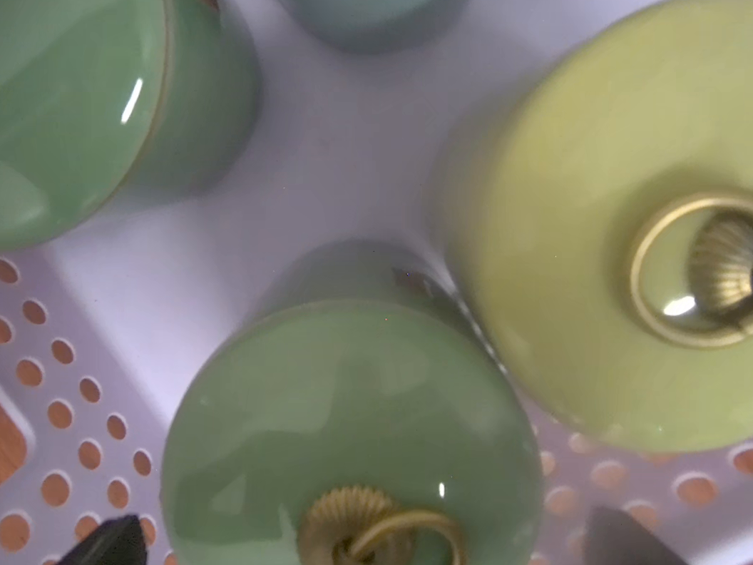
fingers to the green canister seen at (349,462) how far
~0.6 inches

